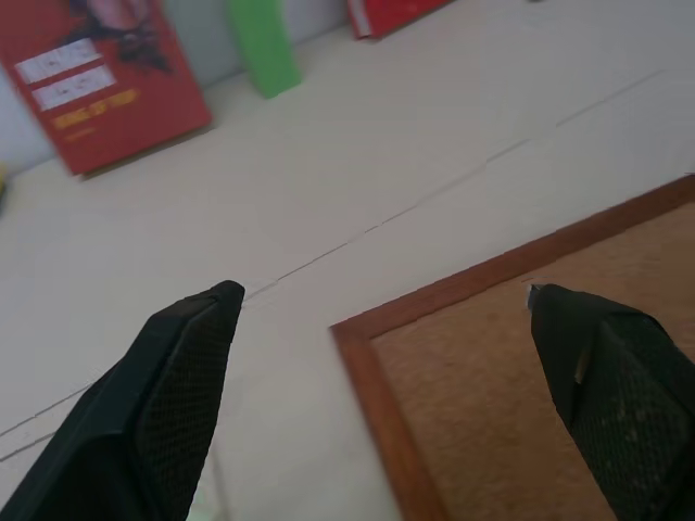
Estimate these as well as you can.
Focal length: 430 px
nearer item, the spot at pixel (154,129) vs the spot at pixel (656,339) ... the spot at pixel (656,339)
less depth (the spot at pixel (171,388) vs the spot at pixel (436,399)) ... the spot at pixel (171,388)
the spot at pixel (188,98) camera distance ... 474 mm
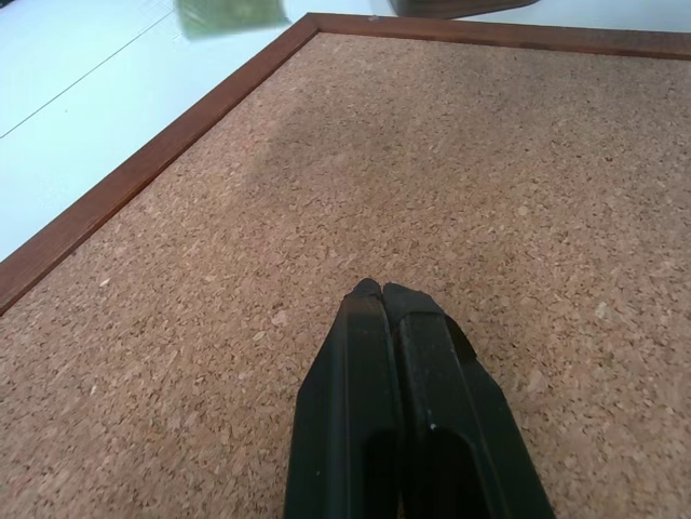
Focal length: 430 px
nearer item, the spot at pixel (570,503) vs the spot at pixel (42,374) ... the spot at pixel (570,503)
less depth (the spot at pixel (393,298) vs the spot at pixel (554,100)) ... the spot at pixel (393,298)
the spot at pixel (488,84) camera distance ... 166 mm
